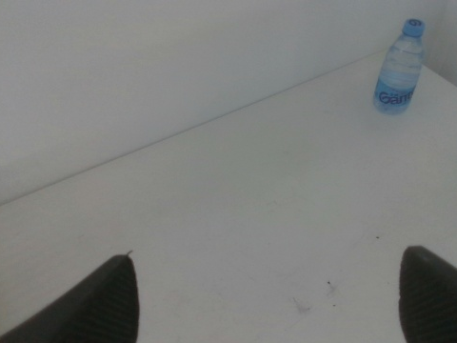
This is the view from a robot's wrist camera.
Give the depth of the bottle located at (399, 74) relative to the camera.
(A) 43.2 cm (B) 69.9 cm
(B)
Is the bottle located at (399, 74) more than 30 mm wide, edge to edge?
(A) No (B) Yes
(B)
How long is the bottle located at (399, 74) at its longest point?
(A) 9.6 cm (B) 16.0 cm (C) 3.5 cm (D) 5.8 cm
(B)
